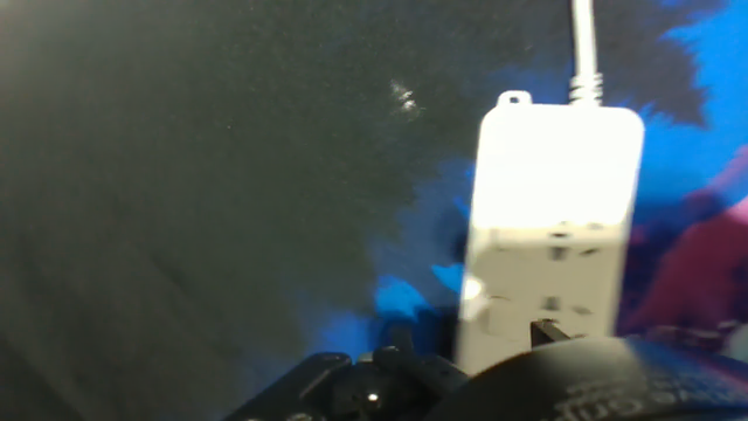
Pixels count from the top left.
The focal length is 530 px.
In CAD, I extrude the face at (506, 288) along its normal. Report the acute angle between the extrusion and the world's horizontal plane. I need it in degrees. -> Around 85°
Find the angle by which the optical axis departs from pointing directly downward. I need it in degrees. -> Around 9°
